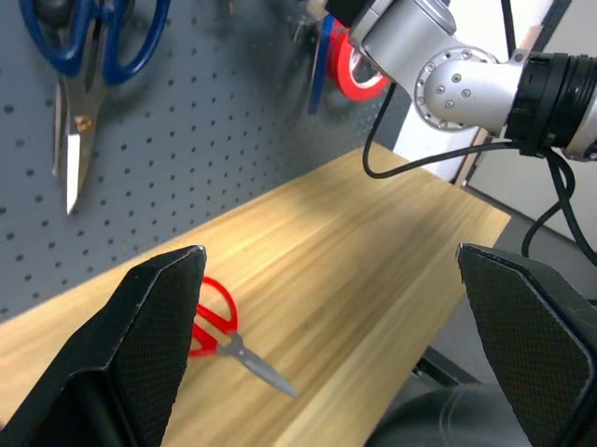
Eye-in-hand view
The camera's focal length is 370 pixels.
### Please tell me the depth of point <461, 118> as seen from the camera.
0.266 m

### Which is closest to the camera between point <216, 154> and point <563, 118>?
point <563, 118>

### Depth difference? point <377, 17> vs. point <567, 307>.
0.198 m

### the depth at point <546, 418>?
0.067 m

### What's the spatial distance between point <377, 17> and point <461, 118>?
0.096 m

